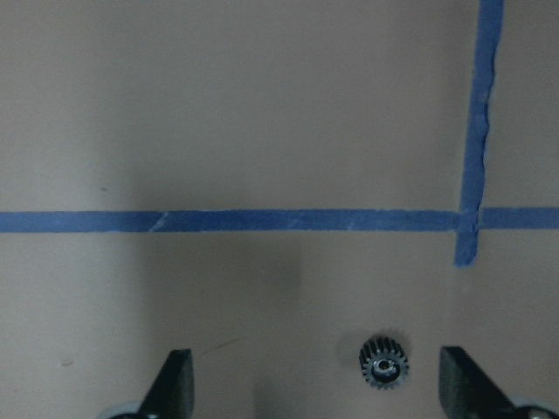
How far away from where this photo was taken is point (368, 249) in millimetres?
185

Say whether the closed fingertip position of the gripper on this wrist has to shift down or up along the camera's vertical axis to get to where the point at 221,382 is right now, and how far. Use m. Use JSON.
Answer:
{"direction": "down", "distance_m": 0.029}

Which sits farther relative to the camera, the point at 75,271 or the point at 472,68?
the point at 75,271

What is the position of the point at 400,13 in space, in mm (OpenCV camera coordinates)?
(48, -80, 164)

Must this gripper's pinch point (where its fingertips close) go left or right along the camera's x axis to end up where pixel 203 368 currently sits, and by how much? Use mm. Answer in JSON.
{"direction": "left", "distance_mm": 51}

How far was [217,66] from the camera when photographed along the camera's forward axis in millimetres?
171

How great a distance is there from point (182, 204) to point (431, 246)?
11.4 centimetres

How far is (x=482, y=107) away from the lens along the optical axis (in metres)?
0.170

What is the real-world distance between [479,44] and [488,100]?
2.3cm

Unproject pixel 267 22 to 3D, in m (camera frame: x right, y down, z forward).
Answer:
(-0.006, -0.078, 0.166)

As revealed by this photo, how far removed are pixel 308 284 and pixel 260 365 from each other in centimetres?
4.9

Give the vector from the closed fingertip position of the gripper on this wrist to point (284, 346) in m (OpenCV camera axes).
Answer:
(-0.011, 0.009, 0.037)

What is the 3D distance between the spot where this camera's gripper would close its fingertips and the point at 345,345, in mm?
41

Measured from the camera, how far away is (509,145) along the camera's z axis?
173mm

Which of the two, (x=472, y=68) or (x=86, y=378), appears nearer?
(x=472, y=68)

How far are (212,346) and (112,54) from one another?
5.53 inches

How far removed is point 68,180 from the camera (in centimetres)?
18.3

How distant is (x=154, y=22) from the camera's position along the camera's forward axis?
0.551 ft

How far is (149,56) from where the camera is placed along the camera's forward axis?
0.171m

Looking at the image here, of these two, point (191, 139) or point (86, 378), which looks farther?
point (86, 378)

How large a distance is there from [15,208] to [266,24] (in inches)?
5.54

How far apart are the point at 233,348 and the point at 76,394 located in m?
0.087

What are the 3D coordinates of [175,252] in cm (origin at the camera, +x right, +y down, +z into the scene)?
(-5.0, 1.9, 18.9)

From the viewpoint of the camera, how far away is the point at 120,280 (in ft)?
0.633

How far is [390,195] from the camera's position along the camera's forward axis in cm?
18.0
